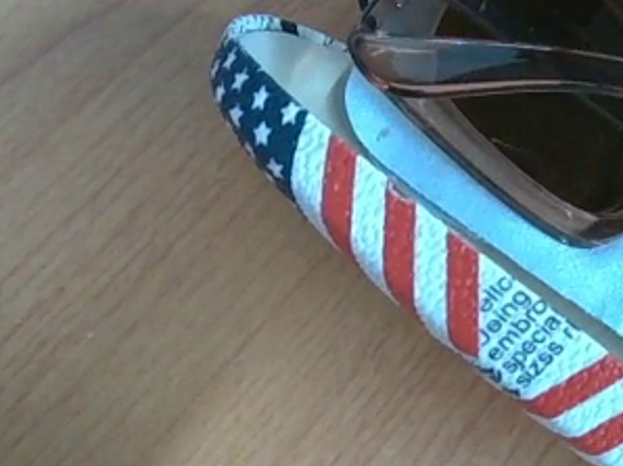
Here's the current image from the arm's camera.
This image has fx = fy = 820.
Q1. What distance is there between the flag-patterned case at pixel (611, 410) and point (132, 153)?
A1. 0.089 metres.

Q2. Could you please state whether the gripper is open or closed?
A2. No gripper is visible in the photo, so its state cannot be determined.

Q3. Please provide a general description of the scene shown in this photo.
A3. An open case decorated with stars, red and white stripes and printed text rests on a brown wood-grain surface. A pair of dark-lensed sunglasses with a translucent brownish frame lies in the case, above a light blue surface.

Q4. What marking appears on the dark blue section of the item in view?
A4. The dark blue section is marked with white stars.

